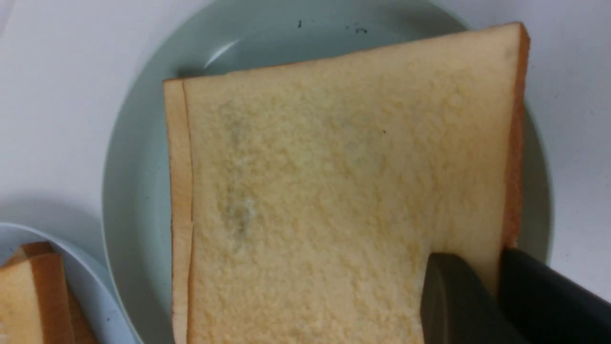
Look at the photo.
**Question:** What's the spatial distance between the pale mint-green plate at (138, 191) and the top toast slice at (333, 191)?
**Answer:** Roughly 12.3 cm.

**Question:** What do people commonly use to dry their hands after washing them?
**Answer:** A towel

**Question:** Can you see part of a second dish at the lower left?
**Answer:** Yes, partly in view

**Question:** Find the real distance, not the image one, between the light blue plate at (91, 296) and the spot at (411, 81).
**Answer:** About 19.5 cm apart.

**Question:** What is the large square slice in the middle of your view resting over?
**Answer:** A pale green-blue plate

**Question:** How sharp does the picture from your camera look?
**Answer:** It is a little soft and grainy, without crisp detail.

